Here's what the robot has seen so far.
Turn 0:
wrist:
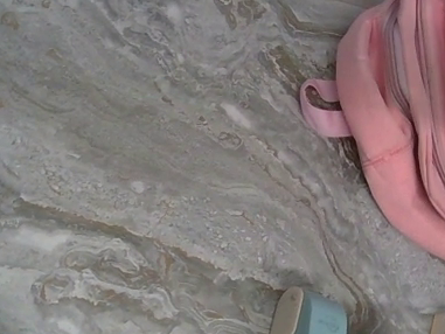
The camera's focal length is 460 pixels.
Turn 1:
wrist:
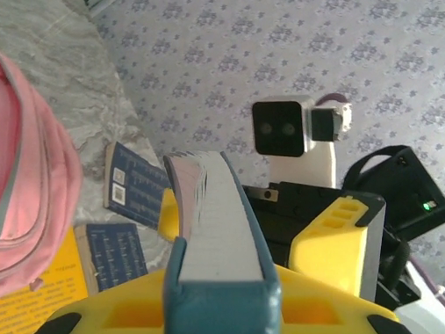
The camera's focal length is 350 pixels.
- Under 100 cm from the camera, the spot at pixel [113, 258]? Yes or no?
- yes
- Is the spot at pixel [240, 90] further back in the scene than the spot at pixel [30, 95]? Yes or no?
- yes
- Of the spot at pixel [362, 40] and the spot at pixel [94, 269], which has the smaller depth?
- That would be the spot at pixel [94, 269].
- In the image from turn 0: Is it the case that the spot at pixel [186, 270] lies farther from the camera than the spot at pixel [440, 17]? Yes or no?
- no
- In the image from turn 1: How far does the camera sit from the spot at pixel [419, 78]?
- The spot at pixel [419, 78] sits about 66.8 cm away.
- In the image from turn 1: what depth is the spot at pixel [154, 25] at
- Around 80.5 cm.
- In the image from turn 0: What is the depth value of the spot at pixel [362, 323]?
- About 39.1 cm from the camera.
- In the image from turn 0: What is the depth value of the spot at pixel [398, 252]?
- The depth is 43.0 cm.
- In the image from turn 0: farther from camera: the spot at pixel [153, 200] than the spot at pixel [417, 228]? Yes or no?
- no
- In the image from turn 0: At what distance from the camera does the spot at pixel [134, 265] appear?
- Depth: 33.6 cm.
